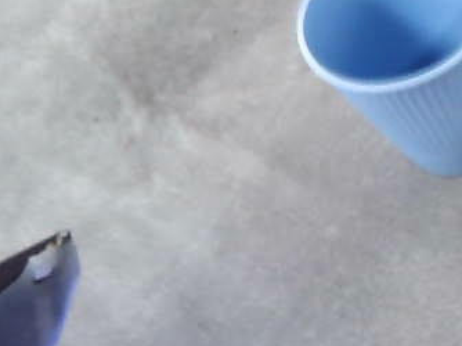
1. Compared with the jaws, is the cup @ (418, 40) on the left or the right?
right
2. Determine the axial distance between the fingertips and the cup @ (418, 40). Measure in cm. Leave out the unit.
19.5
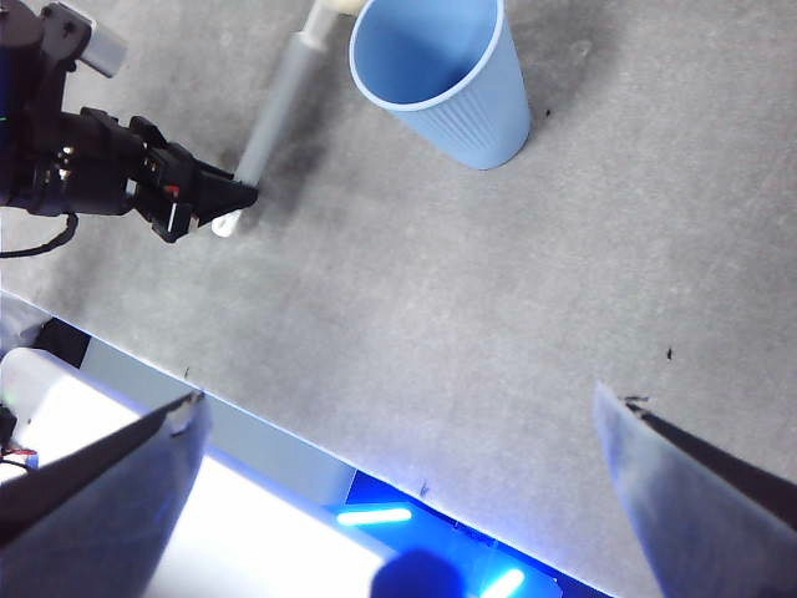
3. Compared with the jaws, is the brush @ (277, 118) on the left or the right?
left
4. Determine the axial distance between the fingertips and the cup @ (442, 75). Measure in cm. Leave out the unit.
27.0
